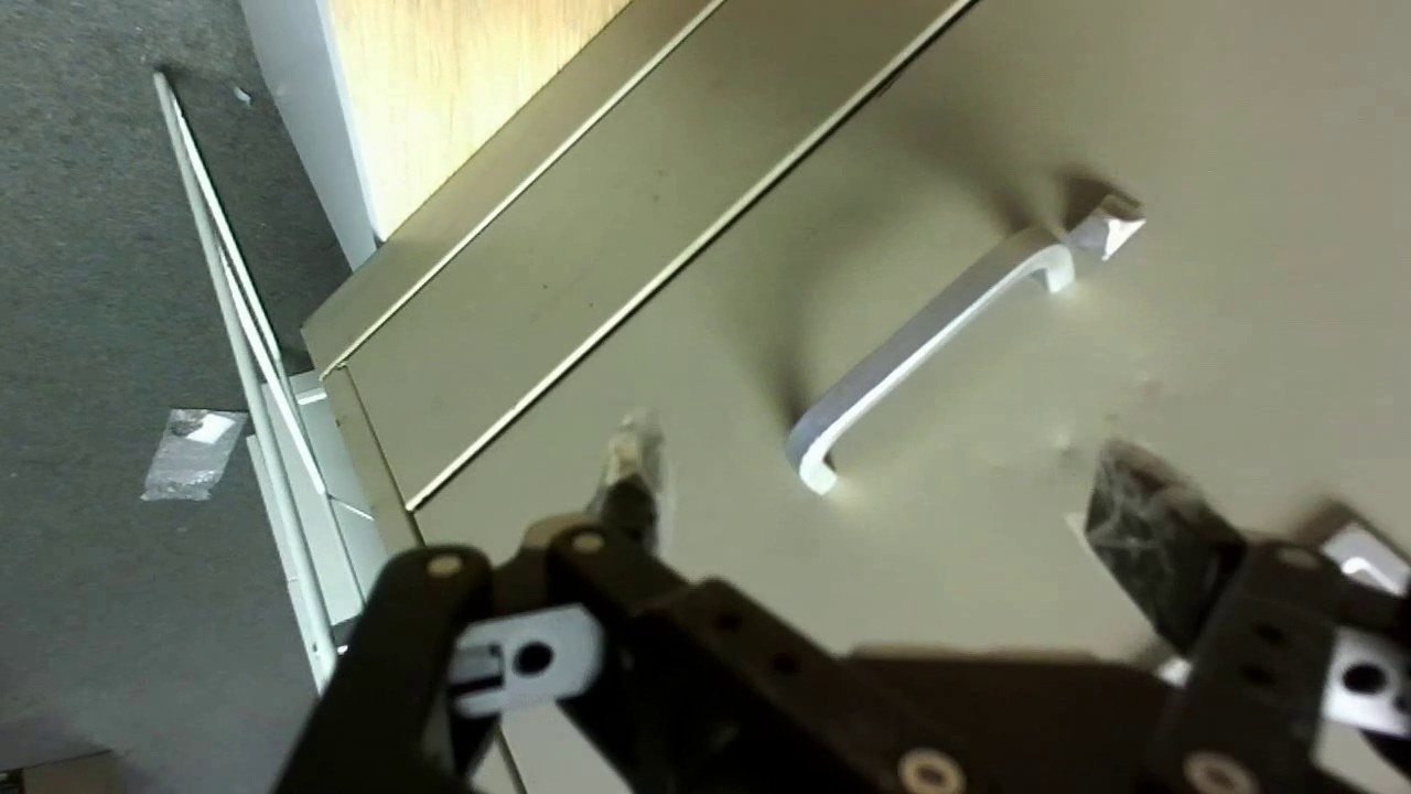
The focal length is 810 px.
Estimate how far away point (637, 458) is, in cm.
14.4
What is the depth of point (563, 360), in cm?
27.7
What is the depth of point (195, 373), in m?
1.29
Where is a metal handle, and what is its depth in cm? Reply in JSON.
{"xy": [1031, 255], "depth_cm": 19.4}
